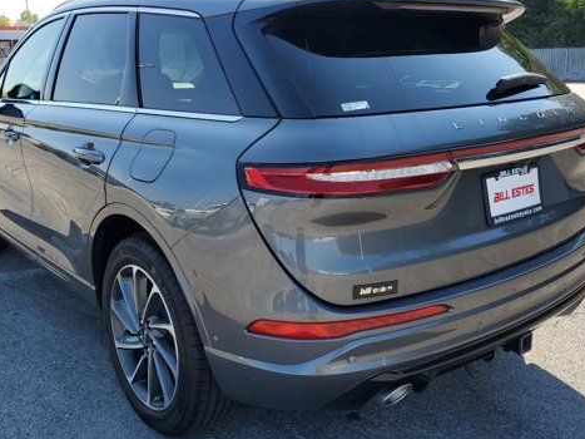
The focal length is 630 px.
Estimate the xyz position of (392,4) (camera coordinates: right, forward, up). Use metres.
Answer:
(0.37, 2.35, 0.80)

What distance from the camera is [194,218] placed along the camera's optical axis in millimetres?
2210

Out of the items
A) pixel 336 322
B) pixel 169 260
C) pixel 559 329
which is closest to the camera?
pixel 336 322

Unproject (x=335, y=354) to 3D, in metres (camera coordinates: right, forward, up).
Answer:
(0.14, 2.02, -0.43)

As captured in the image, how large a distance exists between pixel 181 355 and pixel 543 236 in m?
1.49

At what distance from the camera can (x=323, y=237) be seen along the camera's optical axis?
197cm

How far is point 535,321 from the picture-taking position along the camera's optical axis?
8.14 feet

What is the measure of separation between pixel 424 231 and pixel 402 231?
9cm

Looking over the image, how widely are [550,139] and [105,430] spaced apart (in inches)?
86.5

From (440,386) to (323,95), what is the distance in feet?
5.49

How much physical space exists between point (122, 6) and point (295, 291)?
1.81 meters

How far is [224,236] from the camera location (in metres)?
2.11

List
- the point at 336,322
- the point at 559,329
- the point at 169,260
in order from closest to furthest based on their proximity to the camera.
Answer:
the point at 336,322 → the point at 169,260 → the point at 559,329

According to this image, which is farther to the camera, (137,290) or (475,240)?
(137,290)

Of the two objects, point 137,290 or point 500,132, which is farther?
point 137,290

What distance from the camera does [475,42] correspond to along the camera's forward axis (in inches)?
105

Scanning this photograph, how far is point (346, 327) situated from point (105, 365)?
1.78 meters

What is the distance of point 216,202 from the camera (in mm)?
2138

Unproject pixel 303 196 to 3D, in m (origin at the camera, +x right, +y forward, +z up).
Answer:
(0.03, 1.94, 0.07)

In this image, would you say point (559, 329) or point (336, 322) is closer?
point (336, 322)

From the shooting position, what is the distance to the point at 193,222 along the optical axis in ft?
7.27

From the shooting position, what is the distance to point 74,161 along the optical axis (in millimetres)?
2986

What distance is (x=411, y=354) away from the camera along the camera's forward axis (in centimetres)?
209
